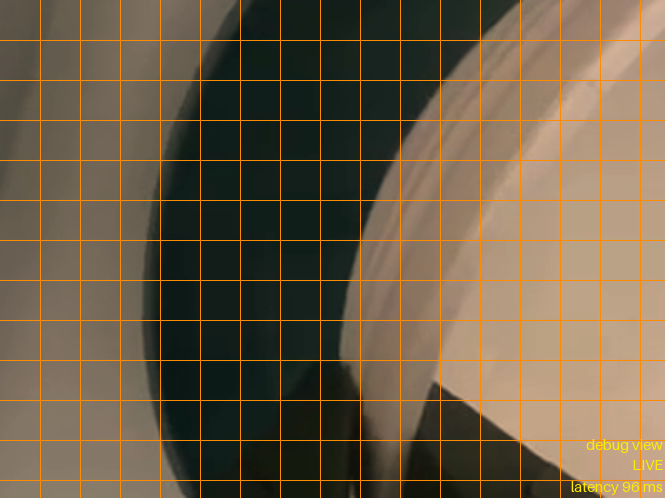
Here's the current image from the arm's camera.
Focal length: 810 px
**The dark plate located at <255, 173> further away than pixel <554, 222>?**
yes

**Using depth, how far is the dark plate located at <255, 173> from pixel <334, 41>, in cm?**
about 3.0 cm

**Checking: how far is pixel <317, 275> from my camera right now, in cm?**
about 16.7 cm

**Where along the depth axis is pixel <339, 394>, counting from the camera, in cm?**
about 9.3 cm

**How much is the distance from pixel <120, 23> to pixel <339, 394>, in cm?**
about 9.8 cm

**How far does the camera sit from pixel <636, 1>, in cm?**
about 7.7 cm

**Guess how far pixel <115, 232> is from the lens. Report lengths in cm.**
about 16.7 cm

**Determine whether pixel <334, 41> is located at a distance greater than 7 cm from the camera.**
yes

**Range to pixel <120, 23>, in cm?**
about 15.7 cm

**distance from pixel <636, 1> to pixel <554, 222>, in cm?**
about 4.8 cm

